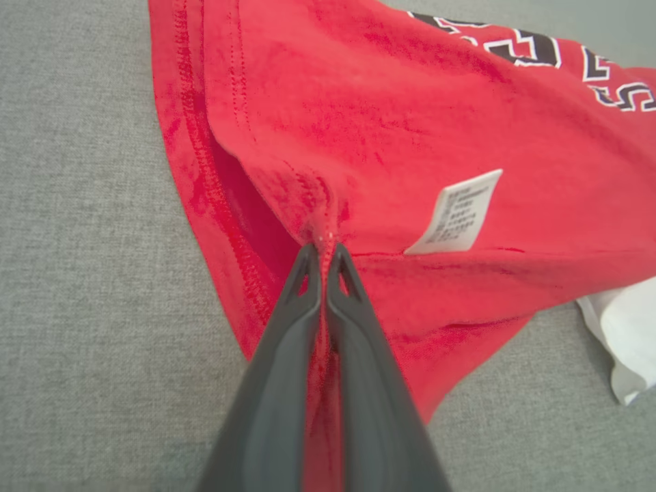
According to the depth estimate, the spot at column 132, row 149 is 0.14 meters from the camera.
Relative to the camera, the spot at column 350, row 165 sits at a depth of 0.15 meters.
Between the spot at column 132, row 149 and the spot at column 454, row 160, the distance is 0.15 meters.
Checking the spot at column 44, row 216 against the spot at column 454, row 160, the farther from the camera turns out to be the spot at column 454, row 160.
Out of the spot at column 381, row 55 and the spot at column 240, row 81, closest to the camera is the spot at column 240, row 81.
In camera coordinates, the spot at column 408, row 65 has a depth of 0.18 meters.
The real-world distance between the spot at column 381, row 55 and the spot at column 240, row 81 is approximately 0.08 meters.
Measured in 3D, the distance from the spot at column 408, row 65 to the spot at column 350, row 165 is 0.07 meters.
